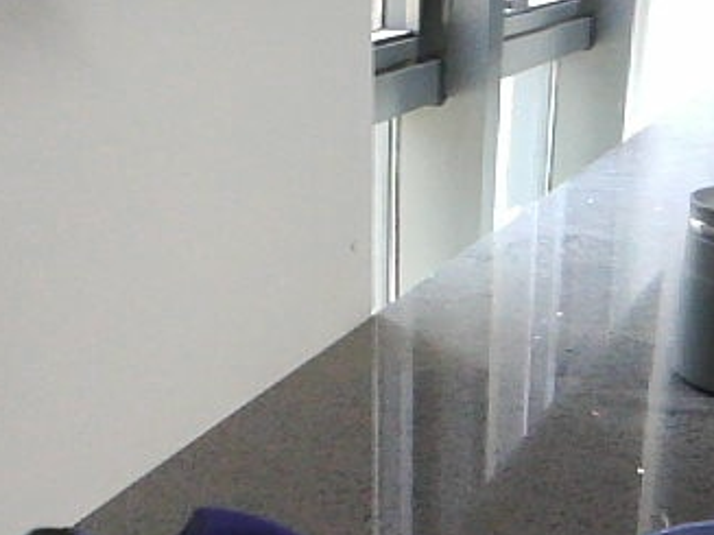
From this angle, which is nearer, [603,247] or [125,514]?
[125,514]

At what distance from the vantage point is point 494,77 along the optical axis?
1.598m

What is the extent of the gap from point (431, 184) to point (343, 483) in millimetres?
1107

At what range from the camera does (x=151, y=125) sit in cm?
55.6

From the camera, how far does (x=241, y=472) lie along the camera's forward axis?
59.7 cm

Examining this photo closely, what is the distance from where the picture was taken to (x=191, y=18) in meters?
0.572

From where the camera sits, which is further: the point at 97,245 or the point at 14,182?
the point at 97,245

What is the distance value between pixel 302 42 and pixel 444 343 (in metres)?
0.239

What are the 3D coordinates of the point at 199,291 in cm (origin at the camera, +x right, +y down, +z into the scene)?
(-9.0, 1.4, 61.8)

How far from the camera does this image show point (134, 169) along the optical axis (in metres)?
0.549

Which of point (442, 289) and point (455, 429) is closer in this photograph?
point (455, 429)

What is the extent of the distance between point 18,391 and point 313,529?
6.31 inches

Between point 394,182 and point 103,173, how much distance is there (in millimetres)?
1142

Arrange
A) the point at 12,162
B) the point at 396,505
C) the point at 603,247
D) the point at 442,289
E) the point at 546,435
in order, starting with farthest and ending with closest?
the point at 603,247, the point at 442,289, the point at 546,435, the point at 396,505, the point at 12,162

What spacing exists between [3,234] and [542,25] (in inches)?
65.39

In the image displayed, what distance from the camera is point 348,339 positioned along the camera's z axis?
0.783 meters

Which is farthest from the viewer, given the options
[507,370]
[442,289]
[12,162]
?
[442,289]

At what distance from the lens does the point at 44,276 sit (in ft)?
1.651

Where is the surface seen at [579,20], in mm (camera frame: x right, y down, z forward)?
(445, -492, 2166)

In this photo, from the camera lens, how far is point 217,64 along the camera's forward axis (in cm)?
60.0

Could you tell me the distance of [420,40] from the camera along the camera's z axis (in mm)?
1573

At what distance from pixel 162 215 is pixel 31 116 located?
10.9cm

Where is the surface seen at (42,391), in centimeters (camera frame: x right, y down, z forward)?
(-14.9, 5.9, 51.3)
